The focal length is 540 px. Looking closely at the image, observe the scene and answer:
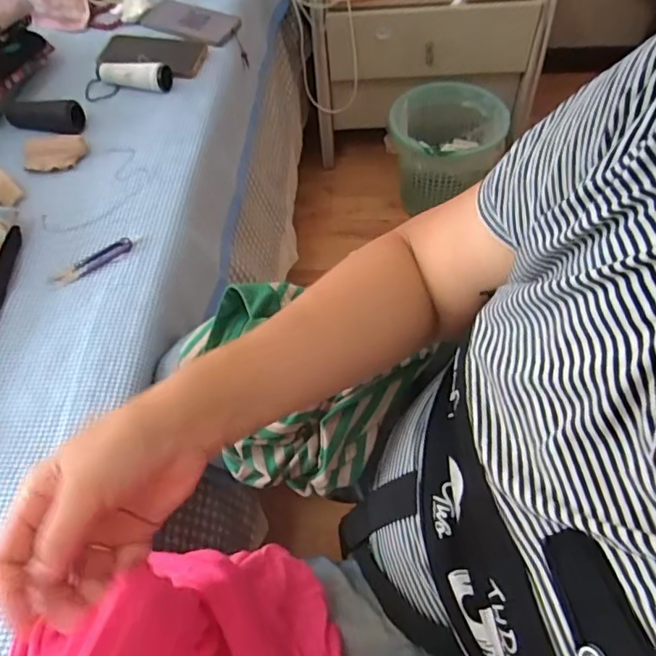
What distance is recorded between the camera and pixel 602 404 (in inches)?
9.80

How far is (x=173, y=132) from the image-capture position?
2.488 ft

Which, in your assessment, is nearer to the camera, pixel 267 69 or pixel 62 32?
pixel 62 32

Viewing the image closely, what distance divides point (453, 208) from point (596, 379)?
185 millimetres

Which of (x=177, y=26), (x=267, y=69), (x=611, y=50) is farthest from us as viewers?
(x=611, y=50)

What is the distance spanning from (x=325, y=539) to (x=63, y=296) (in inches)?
23.19

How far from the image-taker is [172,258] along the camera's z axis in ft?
2.074

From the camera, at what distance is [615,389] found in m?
0.245

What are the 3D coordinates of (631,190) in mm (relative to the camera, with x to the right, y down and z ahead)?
(140, -63, 246)

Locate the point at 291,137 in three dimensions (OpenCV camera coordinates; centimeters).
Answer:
(-7.9, -41.2, 116.2)

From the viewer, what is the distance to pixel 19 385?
532 millimetres

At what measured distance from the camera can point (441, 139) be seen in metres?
1.264

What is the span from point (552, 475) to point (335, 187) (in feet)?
3.879

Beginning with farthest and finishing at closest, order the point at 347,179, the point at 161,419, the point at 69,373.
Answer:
the point at 347,179
the point at 69,373
the point at 161,419

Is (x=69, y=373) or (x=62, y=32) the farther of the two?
(x=62, y=32)

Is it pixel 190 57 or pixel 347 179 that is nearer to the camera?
pixel 190 57

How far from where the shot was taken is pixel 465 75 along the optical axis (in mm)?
1197

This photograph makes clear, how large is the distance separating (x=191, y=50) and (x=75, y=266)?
0.457 meters

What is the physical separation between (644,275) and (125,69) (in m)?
0.797

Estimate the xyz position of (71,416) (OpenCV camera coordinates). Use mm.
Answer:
(-254, 88, 531)

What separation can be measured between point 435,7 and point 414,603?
1121mm

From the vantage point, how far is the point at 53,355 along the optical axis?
1.816 feet

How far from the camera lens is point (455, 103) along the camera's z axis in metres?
1.220
